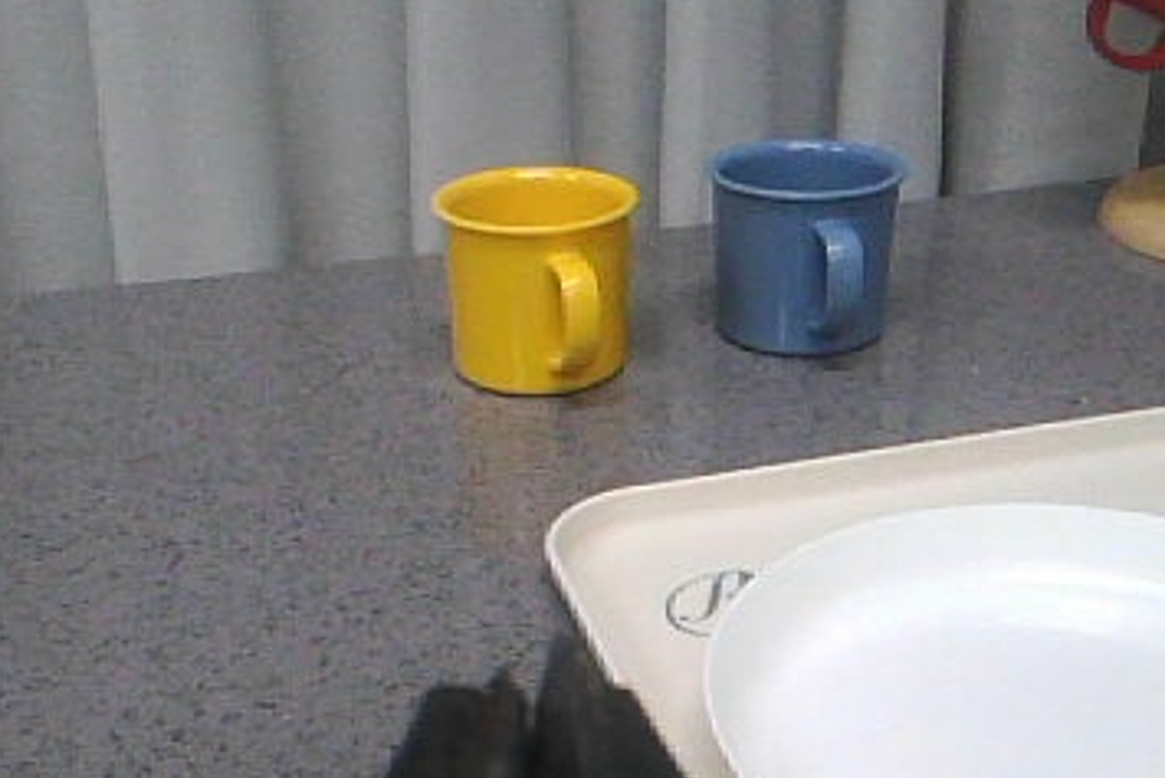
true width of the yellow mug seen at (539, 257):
7 centimetres
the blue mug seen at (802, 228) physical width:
7 centimetres
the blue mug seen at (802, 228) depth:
61 centimetres
